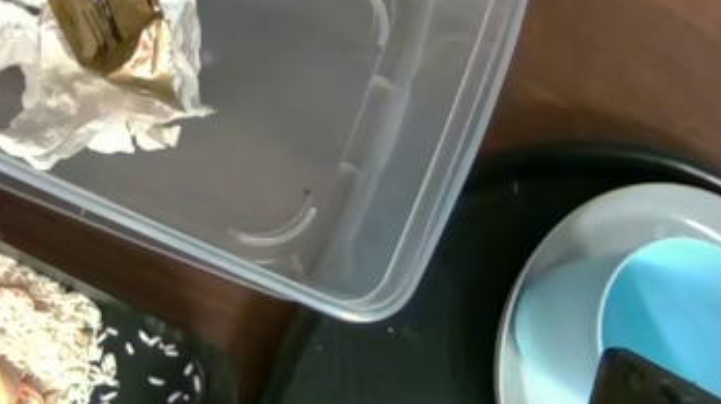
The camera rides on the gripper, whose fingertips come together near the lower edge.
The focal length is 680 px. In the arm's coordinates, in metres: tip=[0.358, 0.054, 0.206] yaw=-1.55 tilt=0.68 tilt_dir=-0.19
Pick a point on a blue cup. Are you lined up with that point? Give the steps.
Blue cup: pixel (672, 303)
Where the gripper would land if it went straight down: (187, 323)
Error right in the image ≈ 0.202 m
Error up in the image ≈ 0.011 m
Image right, in the arm's axes = (cos(yaw), sin(yaw)) = (cos(-1.55), sin(-1.55)) = (0.021, -1.000)
Image up, in the arm's axes = (-sin(yaw), cos(yaw)) = (1.000, 0.021)
Move = error right × image right + error up × image up = 0.202 × (0.021, -1.000) + 0.011 × (1.000, 0.021) = (0.015, -0.202) m
Target = tip + move = (0.358, 0.054) + (0.015, -0.202) = (0.373, -0.148) m
Distance to move = √(0.015² + (-0.202)²) = 0.203 m
Lined up (within 0.02 m)? 0.203 ≥ 0.02, so no
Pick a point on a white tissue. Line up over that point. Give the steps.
White tissue: pixel (83, 114)
Where the gripper would land if it went straight down: (187, 323)
Error right in the image ≈ -0.045 m
Error up in the image ≈ 0.081 m
Image right, in the arm's axes = (cos(yaw), sin(yaw)) = (cos(-1.55), sin(-1.55)) = (0.021, -1.000)
Image up, in the arm's axes = (-sin(yaw), cos(yaw)) = (1.000, 0.021)
Move = error right × image right + error up × image up = -0.045 × (0.021, -1.000) + 0.081 × (1.000, 0.021) = (0.080, 0.047) m
Target = tip + move = (0.358, 0.054) + (0.080, 0.047) = (0.438, 0.101) m
Distance to move = √(0.080² + 0.047²) = 0.093 m
Already lined up (within 0.02 m)? 0.093 ≥ 0.02, so no
